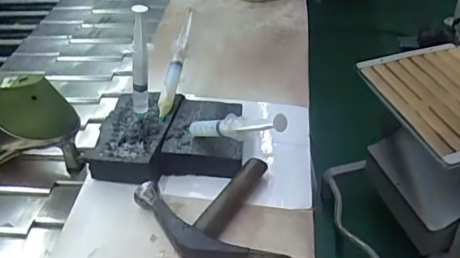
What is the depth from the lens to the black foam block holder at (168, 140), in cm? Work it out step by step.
Edge pixels: (85, 154), (241, 153)
Actual size across the view ≈ 18.2 cm
Size in pixels = √((241 − 85)² + (154 − 153)²) = 156 px
Focal length ≈ 460 px
Depth = focal length × actual size ÷ size in pixels = 460 × 18.2 ÷ 156 = 53.7 cm
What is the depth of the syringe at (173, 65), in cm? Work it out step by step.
Edge pixels: (191, 8), (160, 122)
Actual size across the view ≈ 14.5 cm
Size in pixels = √((191 − 160)² + (122 − 8)²) = 118 px
Depth = focal length × actual size ÷ size in pixels = 460 × 14.5 ÷ 118 = 56.5 cm
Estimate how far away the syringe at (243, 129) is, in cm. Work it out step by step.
Edge pixels: (189, 127), (286, 127)
Actual size across the view ≈ 9.6 cm
Size in pixels = 286 − 189 = 97 px
Depth = focal length × actual size ÷ size in pixels = 460 × 9.6 ÷ 97 = 45.5 cm
